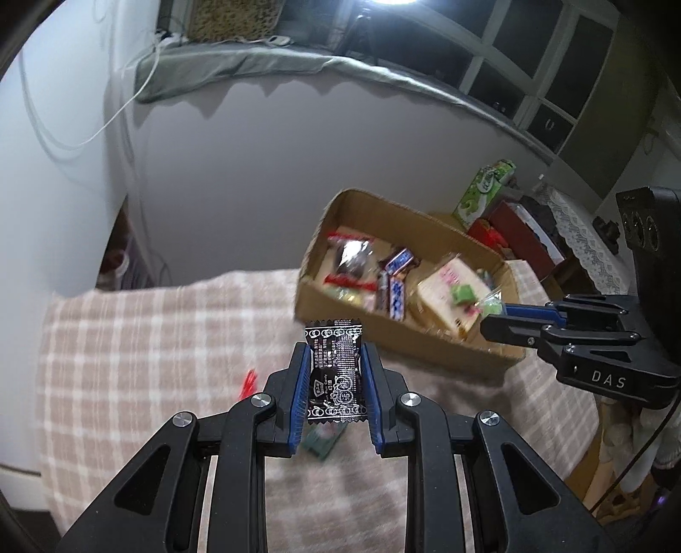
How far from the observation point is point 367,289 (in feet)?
0.906

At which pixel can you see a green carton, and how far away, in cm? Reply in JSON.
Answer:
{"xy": [485, 192], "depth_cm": 79.7}

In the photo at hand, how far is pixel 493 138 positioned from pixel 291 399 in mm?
974

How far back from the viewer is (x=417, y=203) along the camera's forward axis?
0.862 meters

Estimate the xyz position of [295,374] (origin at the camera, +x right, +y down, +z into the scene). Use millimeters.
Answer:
(-15, 35, 95)

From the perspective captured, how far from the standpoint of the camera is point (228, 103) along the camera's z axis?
16.61 inches

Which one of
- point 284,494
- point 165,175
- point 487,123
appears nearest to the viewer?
point 284,494

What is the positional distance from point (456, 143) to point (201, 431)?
883mm

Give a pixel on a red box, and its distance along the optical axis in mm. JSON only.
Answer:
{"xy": [519, 238], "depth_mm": 744}

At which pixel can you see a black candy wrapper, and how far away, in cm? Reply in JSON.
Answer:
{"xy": [336, 374], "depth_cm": 11.6}

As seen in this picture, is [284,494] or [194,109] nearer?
[284,494]

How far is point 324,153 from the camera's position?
60.7 cm

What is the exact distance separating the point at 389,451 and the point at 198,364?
0.199 m

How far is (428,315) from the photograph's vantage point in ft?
0.881

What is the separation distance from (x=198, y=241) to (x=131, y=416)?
63.6cm

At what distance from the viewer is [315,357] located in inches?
4.72

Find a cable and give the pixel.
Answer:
[107, 123]

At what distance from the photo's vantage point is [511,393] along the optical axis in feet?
0.862

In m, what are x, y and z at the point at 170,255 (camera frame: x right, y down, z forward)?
(-0.514, -0.086, 0.699)

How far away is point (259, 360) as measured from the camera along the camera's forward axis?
22.5cm

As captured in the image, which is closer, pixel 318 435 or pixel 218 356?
pixel 318 435
